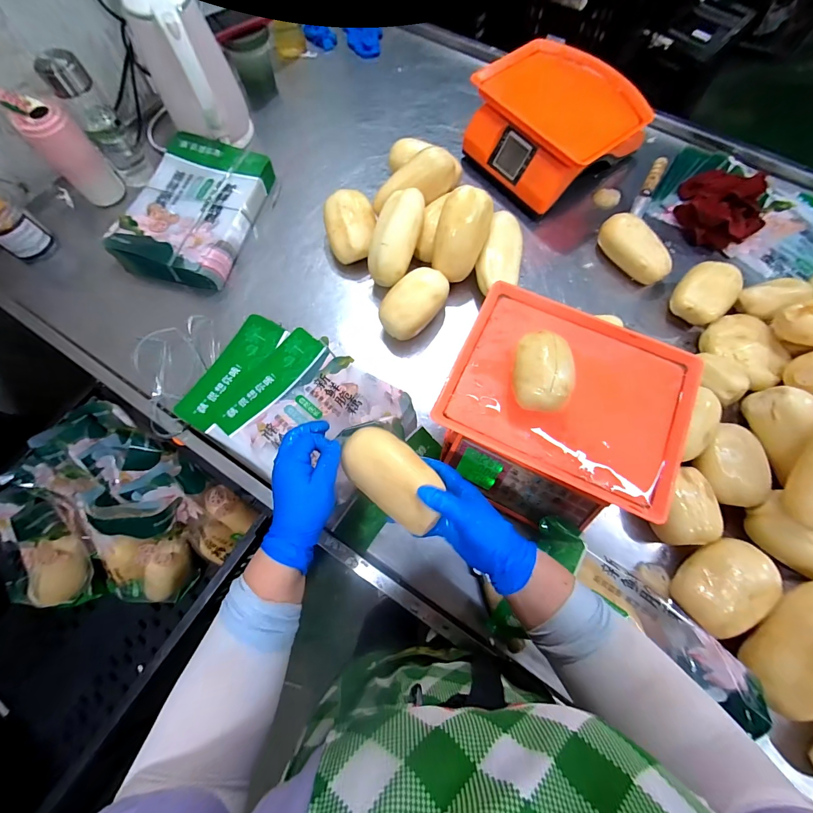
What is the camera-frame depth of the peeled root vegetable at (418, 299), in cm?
61.5
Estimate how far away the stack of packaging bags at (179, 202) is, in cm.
69.3
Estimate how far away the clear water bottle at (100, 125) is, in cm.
66.3
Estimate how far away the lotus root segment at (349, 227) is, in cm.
66.0
